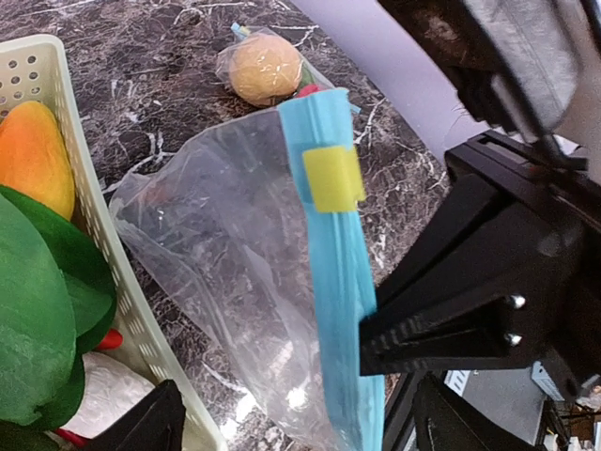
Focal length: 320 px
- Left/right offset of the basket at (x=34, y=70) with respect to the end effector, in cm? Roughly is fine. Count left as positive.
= +19
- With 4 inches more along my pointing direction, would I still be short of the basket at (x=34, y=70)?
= Yep.
